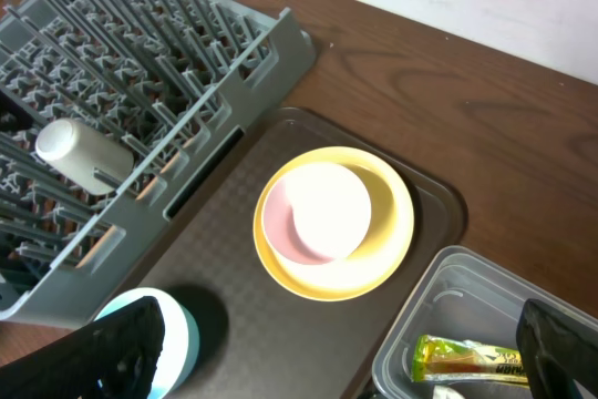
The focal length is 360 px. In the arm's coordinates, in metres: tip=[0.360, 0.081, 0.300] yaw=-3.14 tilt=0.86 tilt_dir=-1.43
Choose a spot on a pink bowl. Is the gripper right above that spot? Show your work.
Pink bowl: at (315, 215)
Where the gripper would land: (378, 349)
Gap right in the picture ≈ -0.075 m
Gap up in the picture ≈ 0.150 m
Picture right, in the arm's axes = (cos(yaw), sin(yaw)) = (cos(-3.14), sin(-3.14)) = (-1.000, -0.002)
Picture up, in the arm's axes = (-sin(yaw), cos(yaw)) = (0.002, -1.000)
Move = gap right * picture right + gap up * picture up = -0.075 * (-1.000, -0.002) + 0.150 * (0.002, -1.000) = (0.075, -0.150) m
New position = tip + move = (0.360, 0.081) + (0.075, -0.150) = (0.435, -0.069) m
Length of the move = sqrt(0.075^2 + (-0.150)^2) = 0.168 m
Lined up (within 0.02 m)? 0.168 >= 0.02, so no
